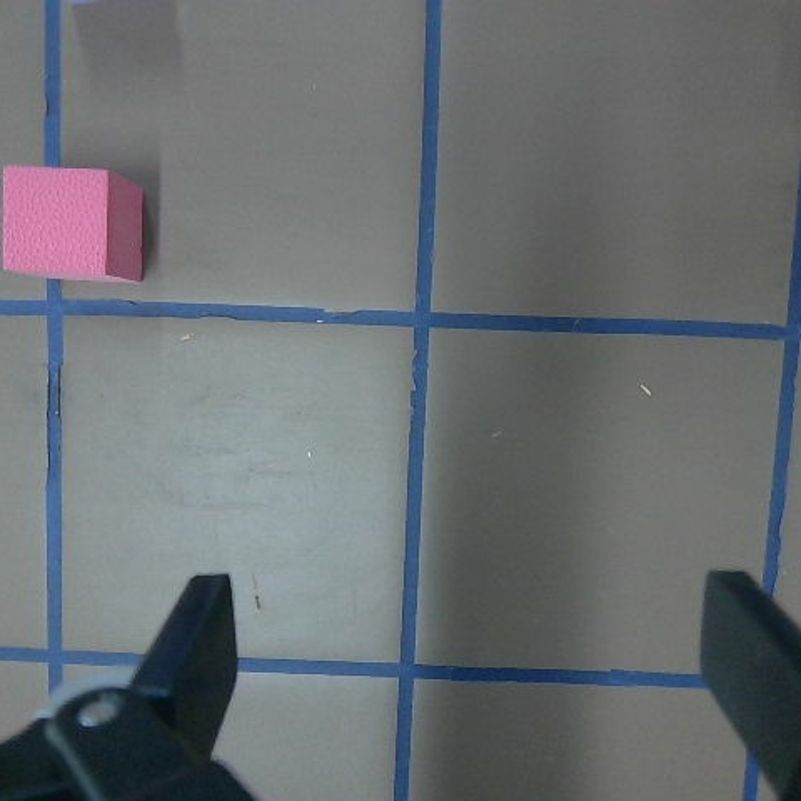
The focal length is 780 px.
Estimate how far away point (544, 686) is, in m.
0.531
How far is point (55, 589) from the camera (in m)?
0.527
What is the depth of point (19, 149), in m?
0.498
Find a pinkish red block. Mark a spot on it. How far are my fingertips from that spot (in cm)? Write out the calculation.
Where the fingertips would meet: at (467, 587), depth ~ 15.9 cm
Pinkish red block: at (67, 219), depth ~ 44.4 cm
Forward = object depth - fingertip depth = 44.4 - 15.9 = 28.5 cm
Right of the fingertips ~ -20.7 cm
Down from the fingertips ~ -14.0 cm
Total distance = sqrt(forward**2 + right**2 + down**2) = sqrt(28.5**2 + (-20.7)**2 + (-14.0)**2) = 37.9 cm
